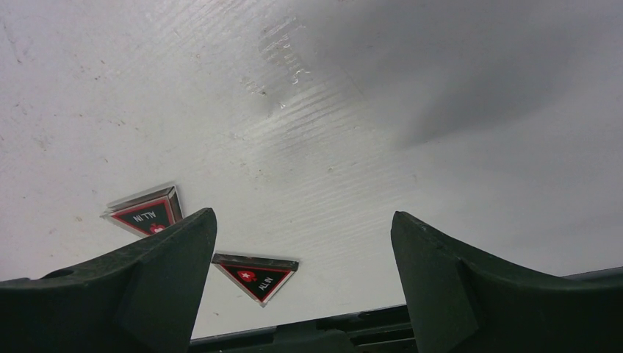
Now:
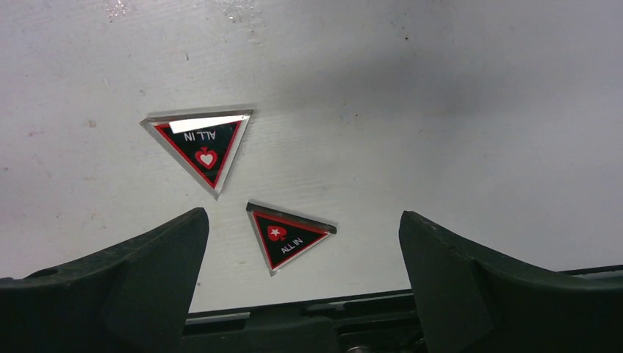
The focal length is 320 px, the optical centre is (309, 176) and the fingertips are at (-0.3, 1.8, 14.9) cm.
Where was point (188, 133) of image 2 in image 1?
[136, 216]
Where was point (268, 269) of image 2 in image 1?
[257, 302]
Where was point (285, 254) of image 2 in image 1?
[264, 290]
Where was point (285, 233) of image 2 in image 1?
[254, 275]
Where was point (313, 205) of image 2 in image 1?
[269, 247]
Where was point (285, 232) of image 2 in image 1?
[253, 274]
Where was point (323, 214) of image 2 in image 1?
[283, 253]
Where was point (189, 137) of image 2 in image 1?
[139, 219]
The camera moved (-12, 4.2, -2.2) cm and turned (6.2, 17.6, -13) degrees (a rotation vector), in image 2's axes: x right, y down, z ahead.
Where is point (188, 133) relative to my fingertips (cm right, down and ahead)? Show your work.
In image 1: (136, 216)
Lens distortion: small
Corrected for the turn = (136, 216) rotated by (-6.2, -17.6, 13) degrees = (-37, 202)
Shift in x = -37 − 188 = -225 px
Pixels from centre = -37 − 309 = -346 px
Depth = (focal length × move right − pixels from centre × move ahead) / shift = (320 × (-12) − (-346) × (-2.2)) / (-225) = (-3840 − 761.2) / (-225) = -4601.2 / (-225) = 20.4 cm
Right of the camera = (x − centre x) × depth / focal length = (188 − 309) × 20.4 / 320 = -7.7 cm
Down from the camera = (y − centre y) × depth / focal length = (133 − 176) × 20.4 / 320 = -2.7 cm
From the fingertips = (right, down, depth) − fingertips = (-7.7, -2.7, 20.4) − (-0.3, 1.8, 14.9) = (-7.4, -4.5, 5.5) cm
Would the fingertips close on that exact spot? no
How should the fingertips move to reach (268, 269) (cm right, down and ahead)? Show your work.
In image 1: (257, 302)
Lens distortion: small
Corrected for the turn = (257, 302) rotated by (-6.2, -17.6, 13) degrees = (104, 333)
Shift in x = 104 − 268 = -164 px
Pixels from centre = 104 − 309 = -205 px
Depth = (focal length × move right − pixels from centre × move ahead) / shift = (320 × (-12) − (-205) × (-2.2)) / (-164) = (-3840 − 451) / (-164) = -4291 / (-164) = 26.2 cm
Right of the camera = (x − centre x) × depth / focal length = (268 − 309) × 26.2 / 320 = -3.4 cm
Down from the camera = (y − centre y) × depth / focal length = (269 − 176) × 26.2 / 320 = 7.6 cm
From the fingertips = (right, down, depth) − fingertips = (-3.4, 7.6, 26.2) − (-0.3, 1.8, 14.9) = (-3.1, 5.8, 11.3) cm
Would the fingertips close on that exact spot? no
